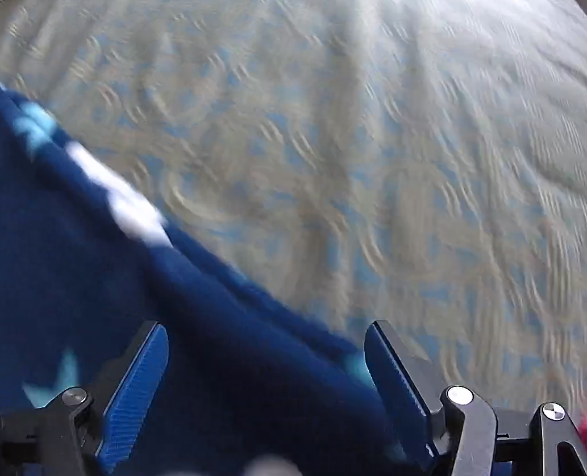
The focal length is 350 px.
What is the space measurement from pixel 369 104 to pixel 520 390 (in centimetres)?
24.3

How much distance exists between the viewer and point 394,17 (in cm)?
31.5

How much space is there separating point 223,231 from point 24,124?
158mm

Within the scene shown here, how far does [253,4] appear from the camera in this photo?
0.30 meters

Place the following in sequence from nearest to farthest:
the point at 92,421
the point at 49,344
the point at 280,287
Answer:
the point at 92,421 → the point at 49,344 → the point at 280,287

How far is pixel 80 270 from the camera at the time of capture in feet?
0.49

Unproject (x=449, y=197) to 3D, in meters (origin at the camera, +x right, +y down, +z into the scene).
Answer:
(0.113, -0.028, 0.234)

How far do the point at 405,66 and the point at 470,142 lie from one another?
0.305 feet

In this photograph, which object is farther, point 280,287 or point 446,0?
point 446,0

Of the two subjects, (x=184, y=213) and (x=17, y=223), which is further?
(x=184, y=213)

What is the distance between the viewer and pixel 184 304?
14.8 centimetres

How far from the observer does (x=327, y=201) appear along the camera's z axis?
0.22 metres

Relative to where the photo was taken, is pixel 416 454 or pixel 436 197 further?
pixel 436 197

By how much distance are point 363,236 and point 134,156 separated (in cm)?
16.1

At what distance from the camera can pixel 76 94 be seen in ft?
0.77

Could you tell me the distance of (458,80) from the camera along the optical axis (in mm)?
287

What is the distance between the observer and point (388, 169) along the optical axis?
0.23 metres

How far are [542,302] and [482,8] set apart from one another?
0.41m

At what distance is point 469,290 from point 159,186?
21.3 cm

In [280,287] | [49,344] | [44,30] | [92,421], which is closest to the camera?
[92,421]

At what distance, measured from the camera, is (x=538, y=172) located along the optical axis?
0.26 metres

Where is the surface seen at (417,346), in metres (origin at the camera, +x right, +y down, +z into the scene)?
(0.074, 0.064, 0.191)

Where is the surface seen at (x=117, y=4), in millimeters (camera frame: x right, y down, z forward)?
(-193, -264, 291)
